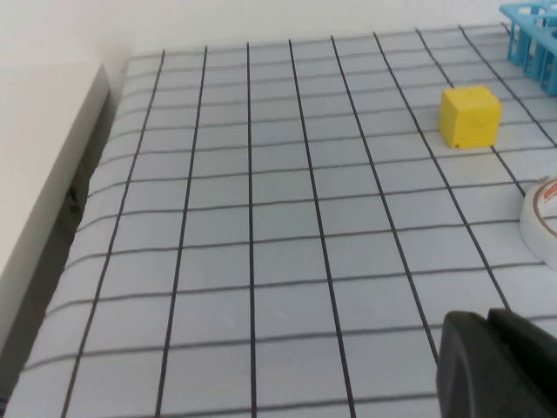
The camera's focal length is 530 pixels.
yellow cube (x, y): (470, 116)
